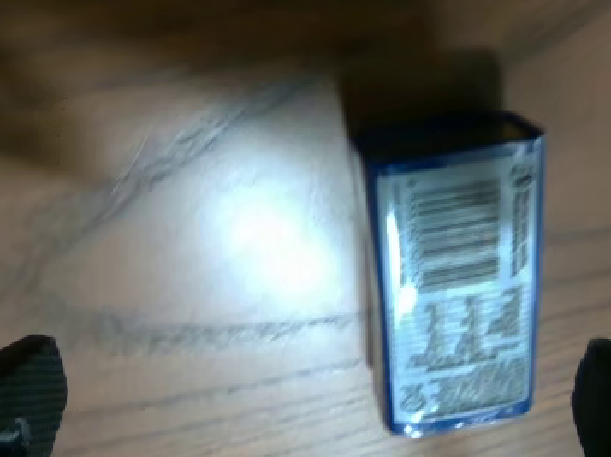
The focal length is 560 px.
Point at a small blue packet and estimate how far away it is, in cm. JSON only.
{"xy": [457, 274], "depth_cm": 12.1}
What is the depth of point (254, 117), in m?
0.125
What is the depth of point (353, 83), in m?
0.126
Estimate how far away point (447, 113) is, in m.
0.132
